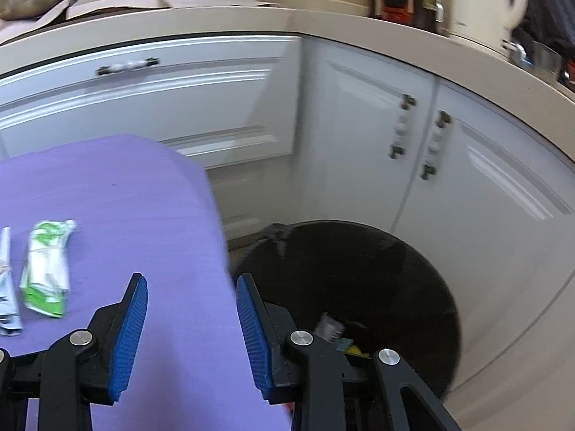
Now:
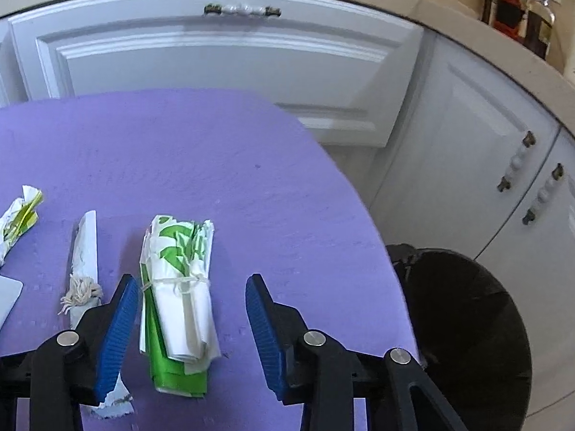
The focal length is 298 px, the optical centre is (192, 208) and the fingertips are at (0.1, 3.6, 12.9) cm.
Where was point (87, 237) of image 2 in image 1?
[4, 242]
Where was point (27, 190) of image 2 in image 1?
out of view
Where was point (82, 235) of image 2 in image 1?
[1, 242]
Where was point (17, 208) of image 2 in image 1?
out of view
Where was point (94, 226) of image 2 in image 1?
[8, 236]
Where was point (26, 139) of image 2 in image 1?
out of view
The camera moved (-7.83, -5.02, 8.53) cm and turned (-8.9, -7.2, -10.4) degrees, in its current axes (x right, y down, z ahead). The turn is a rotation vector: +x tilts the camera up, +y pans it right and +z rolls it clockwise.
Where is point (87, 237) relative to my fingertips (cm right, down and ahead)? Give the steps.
Match in image 1: (4, 242)
Lens distortion: large, but it has little effect on this depth
With the camera's turn undone = (4, 242) rotated by (8.9, 7.2, 10.4) degrees = (53, 166)
Parallax in y = 166 - 237 = -71 px
Pixels from centre = 166 - 208 = -42 px
Depth = (focal length * move down - pixels from centre * move ahead) / parallax = (298 * (-5.02) - (-42) * 8.53) / (-71) = (-1495.96 - (-358.26)) / (-71) = -1137.7 / (-71) = 16.0 cm
Right of the camera ≈ -5.9 cm
Down from the camera ≈ 1.6 cm
Offset = (right, down, depth) - fingertips = (-5.9, 1.6, 16.0) - (0.1, 3.6, 12.9) = (-6.0, -2.0, 3.1) cm
If I closed now, would that point be between the fingertips? no
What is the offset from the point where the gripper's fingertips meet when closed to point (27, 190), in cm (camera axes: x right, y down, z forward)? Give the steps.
Match in image 1: out of view, so can't triangulate
Depth ≈ 17.2 cm
Right of the camera ≈ -10.7 cm
Down from the camera ≈ -1.2 cm
Offset = (right, down, depth) - fingertips = (-10.7, -1.2, 17.2) - (0.1, 3.6, 12.9) = (-10.8, -4.8, 4.3) cm
If I closed now, would that point be between the fingertips? no
